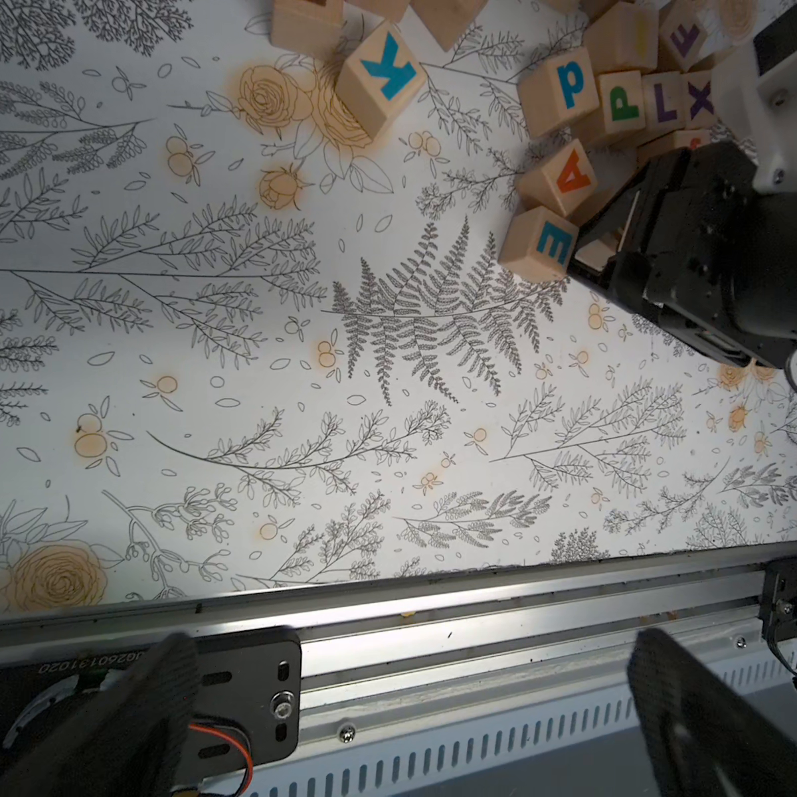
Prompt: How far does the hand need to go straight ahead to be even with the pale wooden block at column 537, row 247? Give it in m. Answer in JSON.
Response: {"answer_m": 0.197}

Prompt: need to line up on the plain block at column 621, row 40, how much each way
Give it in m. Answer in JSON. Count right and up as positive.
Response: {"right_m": 0.120, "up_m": 0.142}

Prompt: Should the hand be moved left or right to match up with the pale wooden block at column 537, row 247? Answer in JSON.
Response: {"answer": "right"}

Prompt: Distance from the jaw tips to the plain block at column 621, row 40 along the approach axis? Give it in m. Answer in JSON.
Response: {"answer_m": 0.246}

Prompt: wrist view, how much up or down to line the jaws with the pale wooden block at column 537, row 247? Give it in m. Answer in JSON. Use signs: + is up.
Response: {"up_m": 0.044}

